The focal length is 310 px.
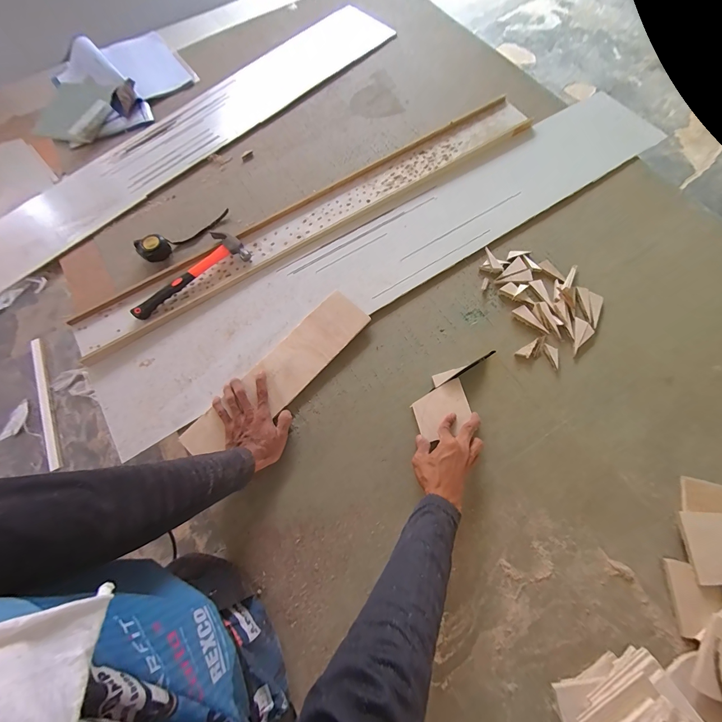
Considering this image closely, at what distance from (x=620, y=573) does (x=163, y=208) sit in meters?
1.17

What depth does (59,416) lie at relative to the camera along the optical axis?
137.6 centimetres

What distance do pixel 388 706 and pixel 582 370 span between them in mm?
579

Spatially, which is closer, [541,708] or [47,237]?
[541,708]

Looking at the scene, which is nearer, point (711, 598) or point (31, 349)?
point (711, 598)

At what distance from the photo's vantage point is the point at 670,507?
0.51 meters

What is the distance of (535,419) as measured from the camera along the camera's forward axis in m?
0.57

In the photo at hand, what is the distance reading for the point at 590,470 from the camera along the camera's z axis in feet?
1.77

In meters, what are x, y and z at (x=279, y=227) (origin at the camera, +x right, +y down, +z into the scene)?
(-0.186, -0.305, 0.717)

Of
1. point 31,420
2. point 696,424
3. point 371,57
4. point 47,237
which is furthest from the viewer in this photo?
point 31,420

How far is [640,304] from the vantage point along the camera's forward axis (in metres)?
0.63

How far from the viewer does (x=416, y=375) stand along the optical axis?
609mm

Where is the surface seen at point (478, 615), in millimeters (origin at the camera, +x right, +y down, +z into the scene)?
(181, 389, 481)

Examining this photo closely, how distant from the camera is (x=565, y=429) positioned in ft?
1.85

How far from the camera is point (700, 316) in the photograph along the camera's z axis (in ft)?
2.01

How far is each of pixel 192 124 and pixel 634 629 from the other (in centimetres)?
139.6

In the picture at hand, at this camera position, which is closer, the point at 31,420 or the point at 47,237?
the point at 47,237

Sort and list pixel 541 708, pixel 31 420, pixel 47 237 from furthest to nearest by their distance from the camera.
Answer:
pixel 31 420, pixel 47 237, pixel 541 708

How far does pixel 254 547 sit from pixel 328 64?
115.8 cm

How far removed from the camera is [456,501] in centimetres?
45.6

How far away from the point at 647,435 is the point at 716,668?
0.31 metres

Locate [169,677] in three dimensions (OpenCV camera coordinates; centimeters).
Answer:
(-16.6, 27.3, 27.1)

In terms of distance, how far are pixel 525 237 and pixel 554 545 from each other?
1.958ft
